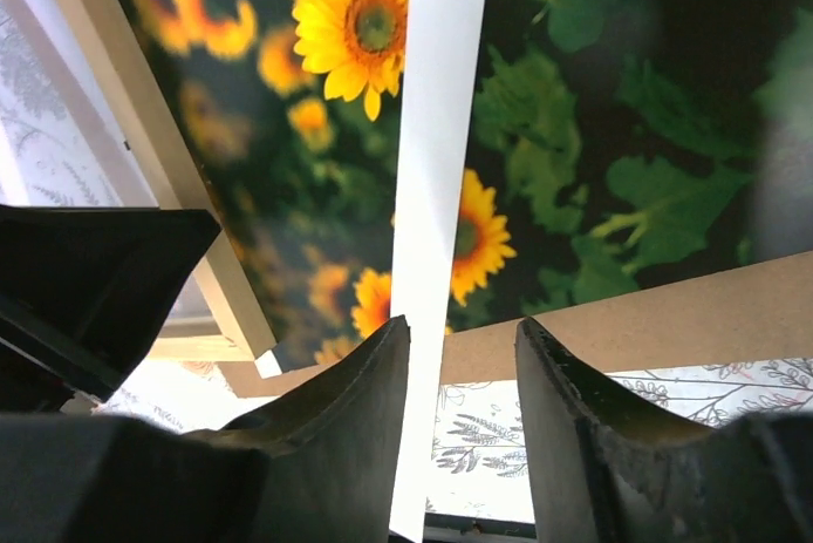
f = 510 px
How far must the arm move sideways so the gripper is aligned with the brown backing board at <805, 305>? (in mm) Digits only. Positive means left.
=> -100
